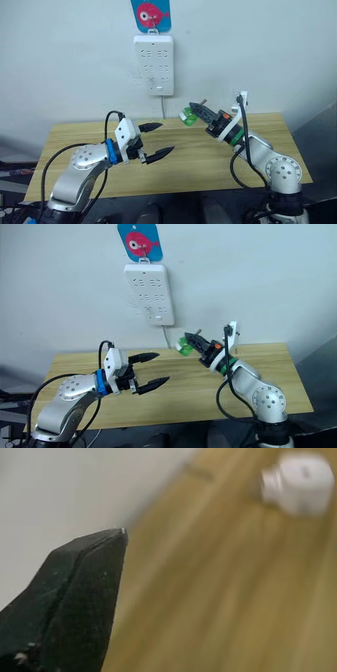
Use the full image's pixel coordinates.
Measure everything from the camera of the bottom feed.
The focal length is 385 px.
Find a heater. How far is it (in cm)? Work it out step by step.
Pixel: (299, 484)
Opposite edges: (260, 484), (334, 484)
Span in the image = 334 - 260 = 74 px
Physical span ≈ 8.2 cm
Depth = focal length * physical span / span in the image = 385 * 8.2 / 74 = 42.7 cm
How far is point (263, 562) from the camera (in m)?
0.372
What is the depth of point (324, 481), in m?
0.407
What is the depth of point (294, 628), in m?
0.319
